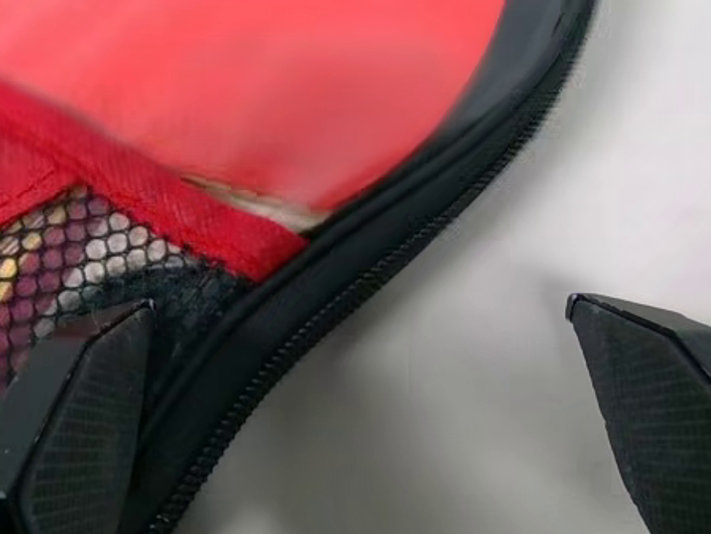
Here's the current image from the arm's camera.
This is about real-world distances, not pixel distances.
For the log: distance between pixel (317,181) and pixel (268,64)? No need to be exact. Don't use digits. Answer: Three centimetres.
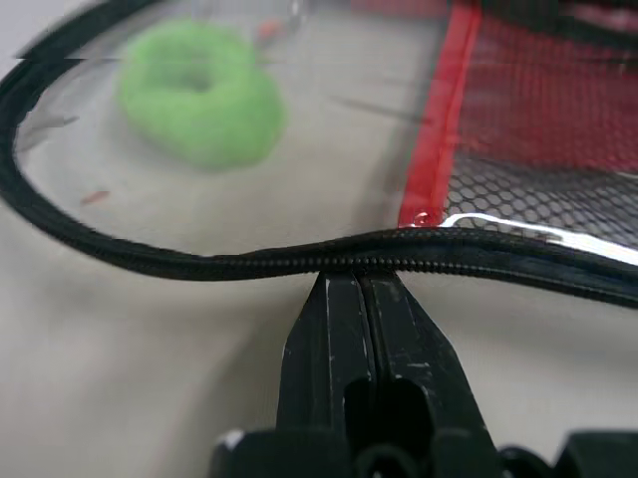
For the log: distance between pixel (9,127) and pixel (395,232)? No need to be exact. Don't use digits. Answer: Thirteen centimetres.
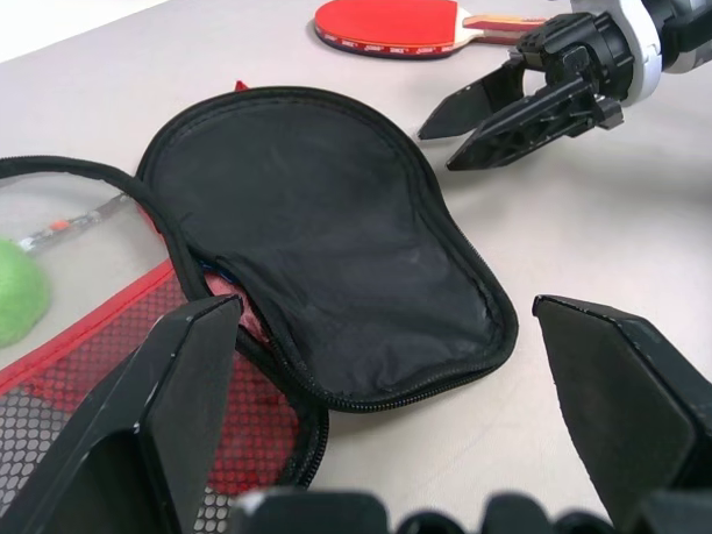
For the log: distance between pixel (61,442) and pixel (500,271)? No need to be exact. Don't use digits. Answer: Twenty-three centimetres.
